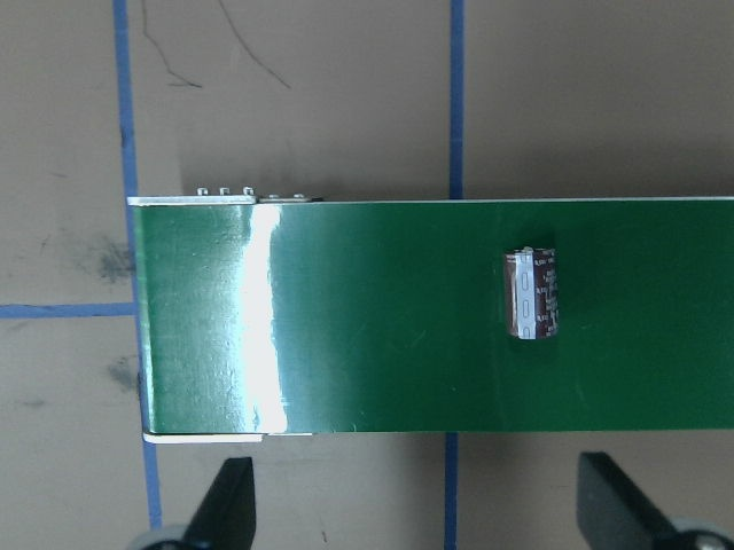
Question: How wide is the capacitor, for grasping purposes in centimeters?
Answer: 3.0 cm

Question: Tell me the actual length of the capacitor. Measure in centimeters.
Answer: 5.5 cm

